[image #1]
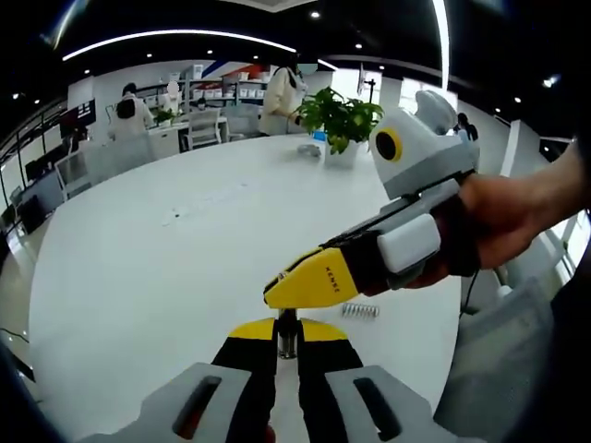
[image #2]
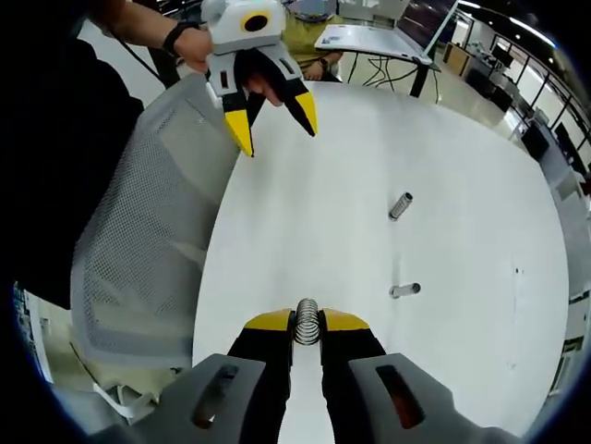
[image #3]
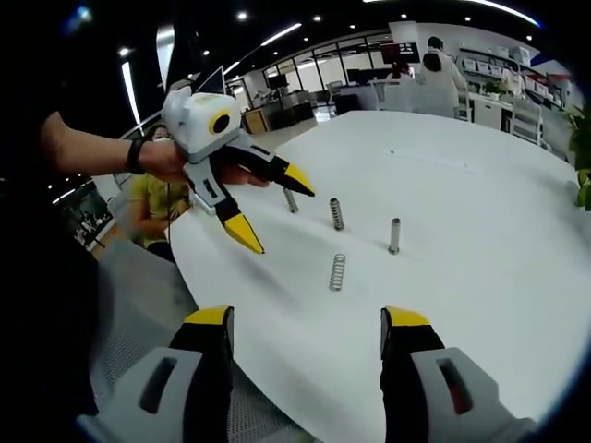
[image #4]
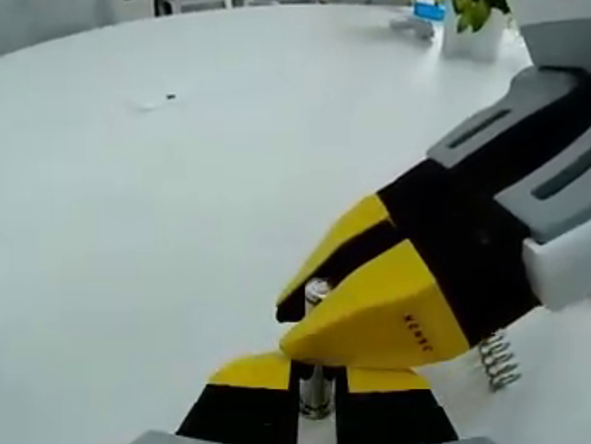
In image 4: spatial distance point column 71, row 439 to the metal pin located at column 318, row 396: 11 cm
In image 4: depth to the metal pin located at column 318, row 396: 12 cm
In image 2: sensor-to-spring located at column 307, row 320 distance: 11 cm
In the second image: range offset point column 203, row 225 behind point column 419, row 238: 8 cm
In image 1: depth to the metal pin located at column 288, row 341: 11 cm
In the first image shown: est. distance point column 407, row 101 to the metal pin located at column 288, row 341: 601 cm
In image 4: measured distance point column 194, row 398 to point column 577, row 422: 18 cm
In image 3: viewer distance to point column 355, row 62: 429 cm
